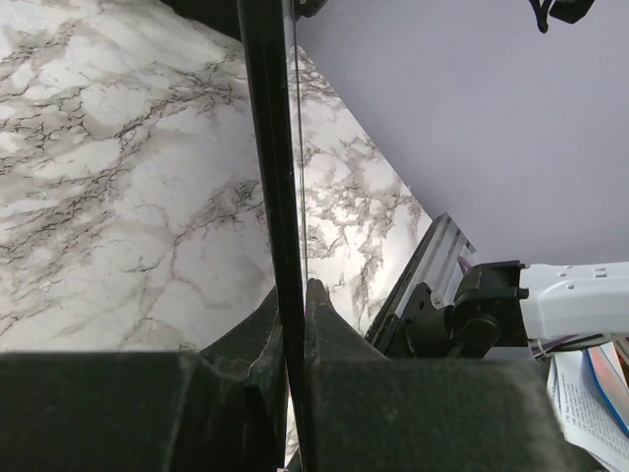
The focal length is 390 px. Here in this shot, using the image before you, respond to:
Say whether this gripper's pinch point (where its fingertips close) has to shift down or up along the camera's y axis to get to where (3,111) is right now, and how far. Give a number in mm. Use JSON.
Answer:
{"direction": "up", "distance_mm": 114}

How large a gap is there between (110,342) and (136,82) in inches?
10.06

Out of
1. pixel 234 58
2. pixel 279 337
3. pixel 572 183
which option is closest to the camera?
pixel 279 337

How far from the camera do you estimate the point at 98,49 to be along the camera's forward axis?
1.187 ft

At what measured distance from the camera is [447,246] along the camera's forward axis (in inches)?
25.53

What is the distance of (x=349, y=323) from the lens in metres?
0.422

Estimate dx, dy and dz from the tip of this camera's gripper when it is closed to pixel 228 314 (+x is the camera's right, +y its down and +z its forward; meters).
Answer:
(-0.069, 0.044, 0.179)

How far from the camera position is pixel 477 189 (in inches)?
25.58

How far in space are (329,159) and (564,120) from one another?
13.49 inches

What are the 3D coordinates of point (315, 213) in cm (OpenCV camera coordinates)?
(-0.1, -3.2, 46.7)

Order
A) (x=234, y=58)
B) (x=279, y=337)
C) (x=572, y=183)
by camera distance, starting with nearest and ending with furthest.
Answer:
(x=279, y=337), (x=234, y=58), (x=572, y=183)

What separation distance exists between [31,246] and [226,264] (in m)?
0.145

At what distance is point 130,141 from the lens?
0.340 meters

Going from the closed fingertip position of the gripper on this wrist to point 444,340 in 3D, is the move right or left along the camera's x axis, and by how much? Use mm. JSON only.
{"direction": "right", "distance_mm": 144}

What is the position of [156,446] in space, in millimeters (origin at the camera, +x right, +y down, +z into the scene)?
(-13, 17, 31)

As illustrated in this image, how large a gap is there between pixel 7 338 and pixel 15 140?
0.145 meters

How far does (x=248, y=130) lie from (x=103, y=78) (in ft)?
0.509

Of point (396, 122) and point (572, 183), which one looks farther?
point (396, 122)

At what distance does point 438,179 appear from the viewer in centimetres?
67.3

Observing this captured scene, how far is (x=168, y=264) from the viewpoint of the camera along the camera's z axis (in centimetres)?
31.2

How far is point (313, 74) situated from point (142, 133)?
0.358 meters

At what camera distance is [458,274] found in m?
0.630

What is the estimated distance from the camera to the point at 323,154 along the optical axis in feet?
1.759

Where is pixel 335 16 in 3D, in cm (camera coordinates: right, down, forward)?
(3.1, -37.0, 63.0)

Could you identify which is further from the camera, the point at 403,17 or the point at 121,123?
the point at 403,17

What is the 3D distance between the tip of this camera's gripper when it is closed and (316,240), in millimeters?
299

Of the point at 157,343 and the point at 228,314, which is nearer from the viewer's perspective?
the point at 157,343
